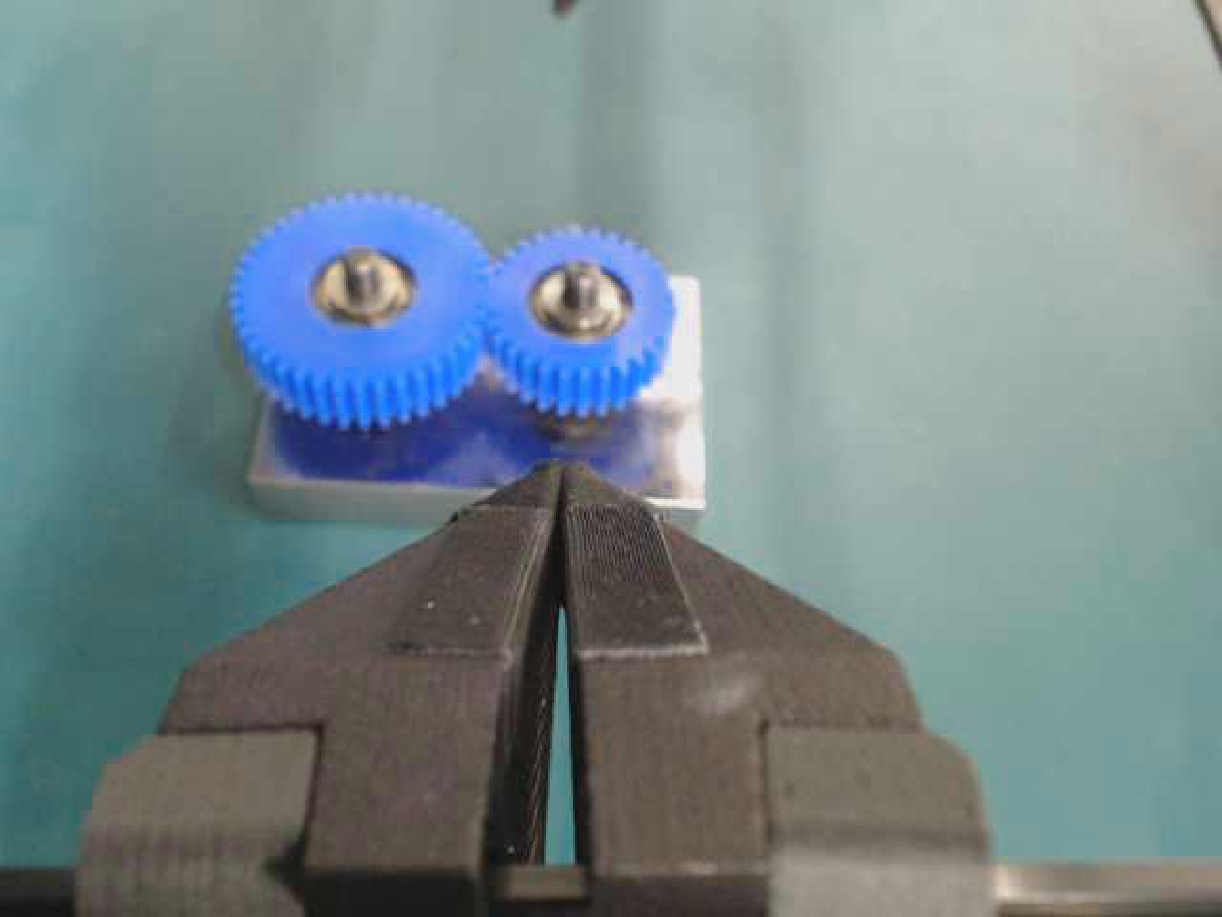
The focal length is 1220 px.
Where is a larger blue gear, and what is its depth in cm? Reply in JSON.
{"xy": [337, 373], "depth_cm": 36.3}
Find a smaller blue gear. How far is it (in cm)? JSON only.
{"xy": [566, 367], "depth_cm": 37.0}
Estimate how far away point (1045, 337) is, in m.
0.47
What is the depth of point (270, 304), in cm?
37.7
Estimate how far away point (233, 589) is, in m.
0.39
